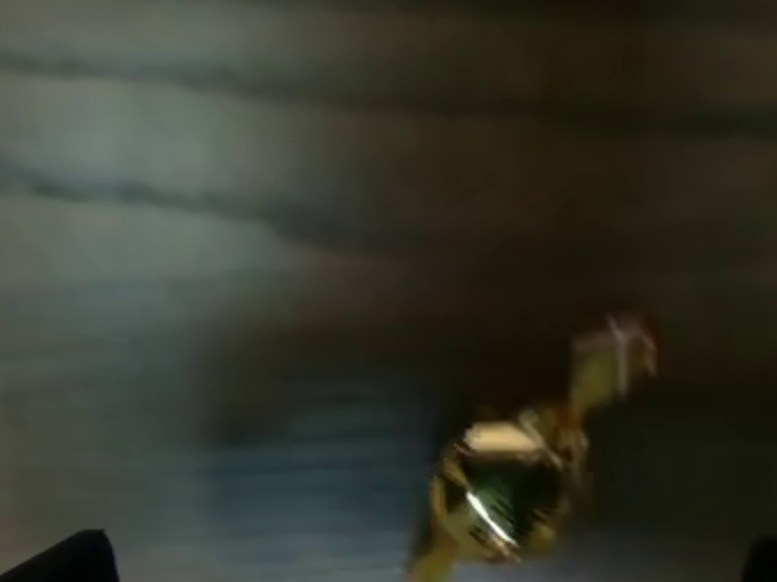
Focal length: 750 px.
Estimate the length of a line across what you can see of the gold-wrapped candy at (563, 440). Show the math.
Real size ≈ 5.5 cm
Endpoints: (403, 576), (657, 361)
Size in the image = √((657 - 403)² + (576 - 361)²) = 333 px
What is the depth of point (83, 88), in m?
0.108
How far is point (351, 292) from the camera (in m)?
0.115
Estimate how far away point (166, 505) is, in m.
0.123
